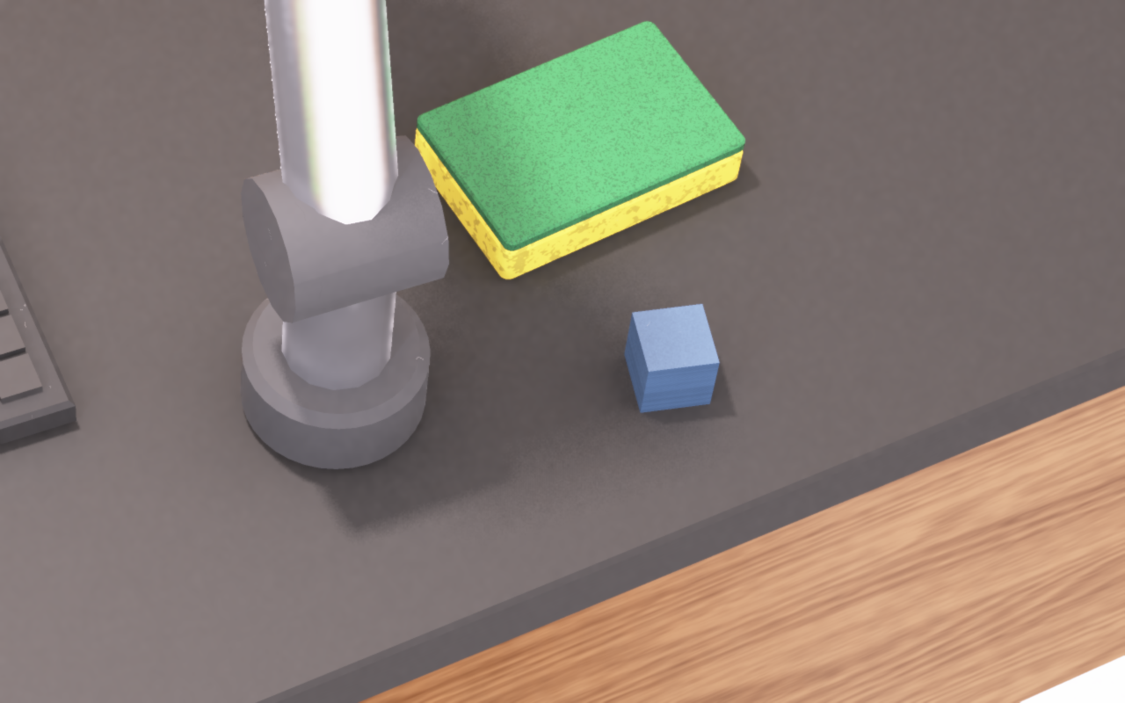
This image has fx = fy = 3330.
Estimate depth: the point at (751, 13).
Close to 1.40 meters.
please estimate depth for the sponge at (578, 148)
I'd estimate 1.32 meters.
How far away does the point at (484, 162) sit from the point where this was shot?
Its depth is about 1.31 meters.
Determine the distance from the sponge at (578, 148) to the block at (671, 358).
My estimate is 0.11 meters.
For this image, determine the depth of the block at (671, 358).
Estimated at 1.26 meters.
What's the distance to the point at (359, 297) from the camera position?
Roughly 1.17 meters from the viewpoint.
